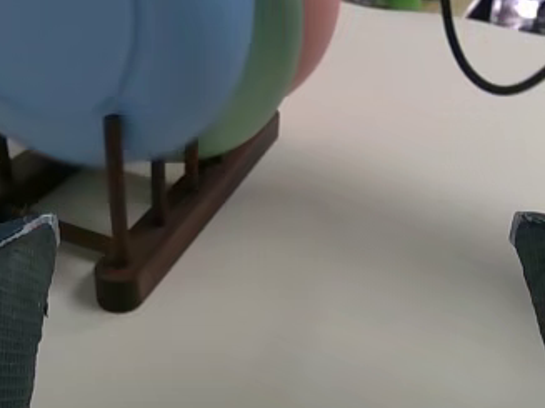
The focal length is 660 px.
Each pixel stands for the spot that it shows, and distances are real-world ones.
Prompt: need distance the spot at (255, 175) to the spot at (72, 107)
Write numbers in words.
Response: Sixteen centimetres.

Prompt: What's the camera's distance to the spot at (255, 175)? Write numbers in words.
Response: Forty-three centimetres.

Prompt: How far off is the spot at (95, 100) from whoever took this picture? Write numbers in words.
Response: Twenty-eight centimetres.

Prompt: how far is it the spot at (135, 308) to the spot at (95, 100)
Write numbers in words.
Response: Ten centimetres.

